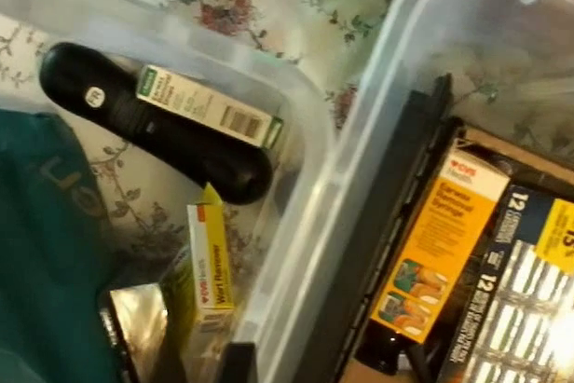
Prompt: The pack doesn't move. Which way, right or left, does the orange box at (x=441, y=243) need to travel in the image to reach it?
Response: right

Prompt: Does the orange box at (x=441, y=243) have a width smaller than 7 cm?
Response: yes

Prompt: Vertically in the image, from the pack to the orange box at (x=441, y=243): up or down?
Response: up

